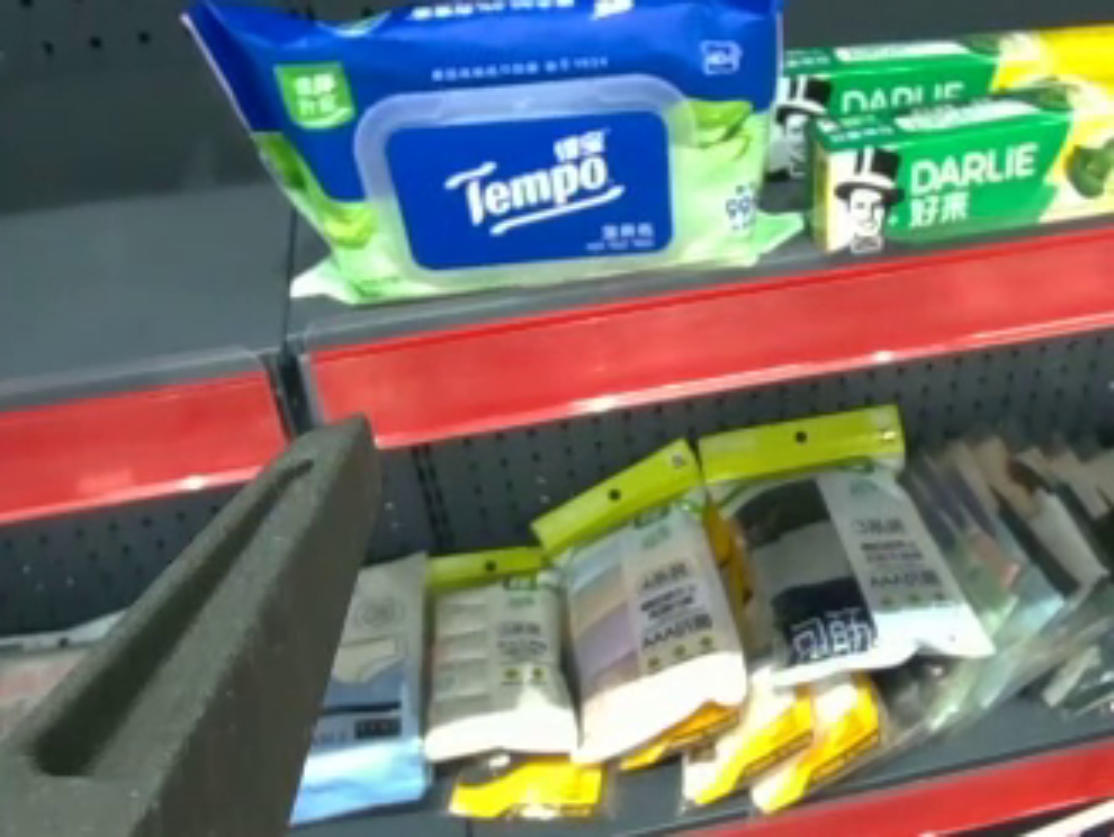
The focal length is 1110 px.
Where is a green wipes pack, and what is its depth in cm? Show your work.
Location: (508, 140)
Edges: (260, 153), (768, 106)
Size in the image = √((768 - 260)² + (153 - 106)²) = 510 px
Physical size ≈ 17.8 cm
Depth = focal length · physical size / size in the image = 1110 · 17.8 / 510 = 38.7 cm
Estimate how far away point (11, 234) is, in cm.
47.4
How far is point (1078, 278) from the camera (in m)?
0.477
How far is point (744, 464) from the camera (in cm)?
86.2
